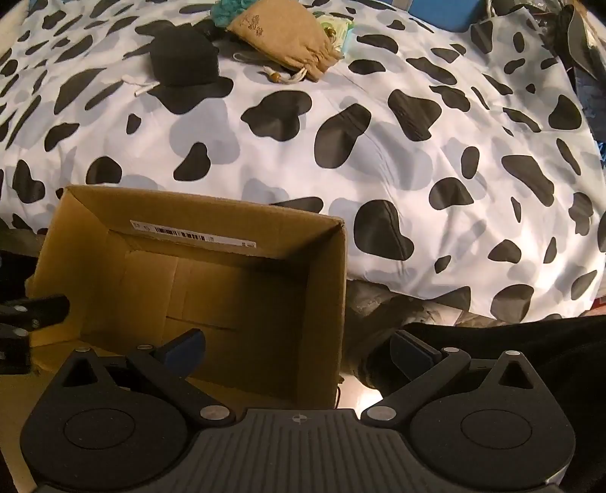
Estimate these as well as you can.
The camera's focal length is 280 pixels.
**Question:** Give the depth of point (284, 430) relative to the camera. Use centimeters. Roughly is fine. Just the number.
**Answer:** 5

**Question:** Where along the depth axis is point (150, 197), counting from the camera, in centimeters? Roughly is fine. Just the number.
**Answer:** 20

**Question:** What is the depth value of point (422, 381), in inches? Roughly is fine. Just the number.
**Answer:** 3

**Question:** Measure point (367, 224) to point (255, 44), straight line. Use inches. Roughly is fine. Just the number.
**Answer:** 9

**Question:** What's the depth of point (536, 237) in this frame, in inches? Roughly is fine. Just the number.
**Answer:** 10

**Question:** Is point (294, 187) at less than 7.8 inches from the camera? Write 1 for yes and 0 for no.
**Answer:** 0

